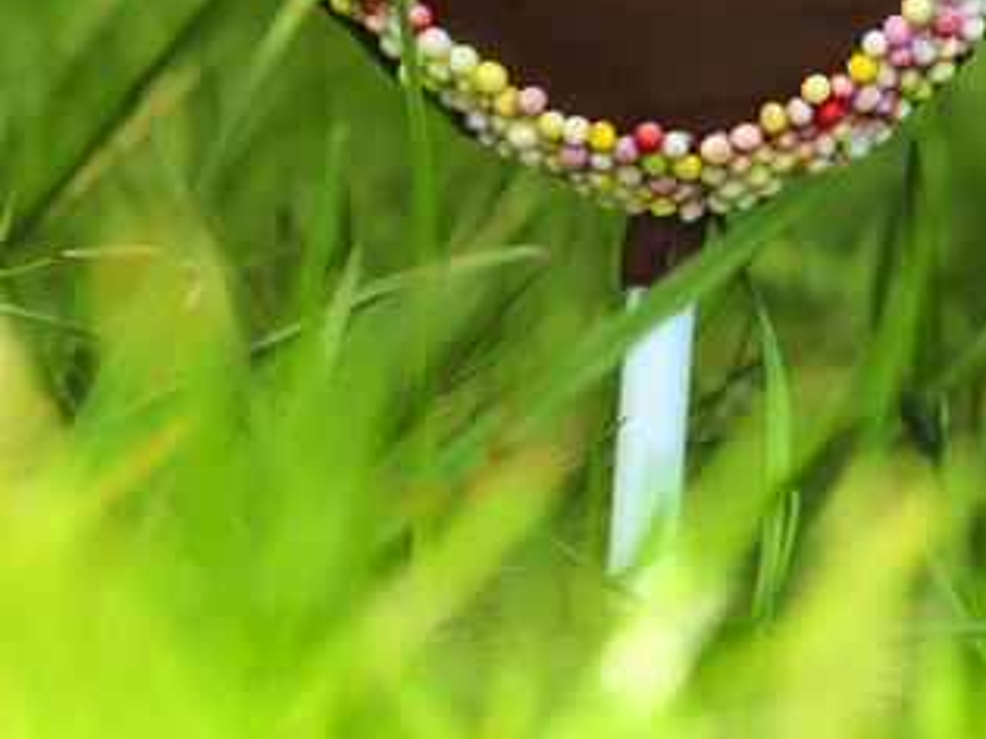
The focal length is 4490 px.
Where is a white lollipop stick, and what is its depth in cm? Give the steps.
Location: (652, 443)
Endpoints: (636, 568), (646, 292)
Apparent size = sqrt((646 - 636)^2 + (568 - 292)^2) = 276 px
Actual size ≈ 2.0 cm
Distance = focal length * actual size / apparent size = 4490 * 2.0 / 276 = 32.5 cm
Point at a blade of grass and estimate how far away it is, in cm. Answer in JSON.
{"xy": [408, 73], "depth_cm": 31.3}
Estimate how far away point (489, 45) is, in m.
0.318
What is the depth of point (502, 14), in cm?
31.6
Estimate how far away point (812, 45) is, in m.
0.317
